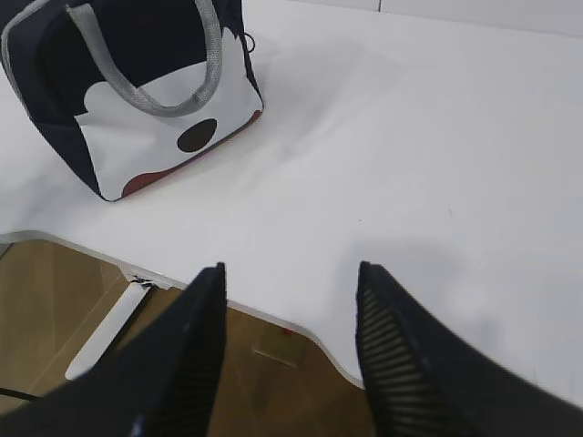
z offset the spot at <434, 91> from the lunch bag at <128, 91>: 7.8 inches
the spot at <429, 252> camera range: 17.2 inches
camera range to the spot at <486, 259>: 16.8 inches
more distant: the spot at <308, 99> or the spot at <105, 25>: The spot at <308, 99>
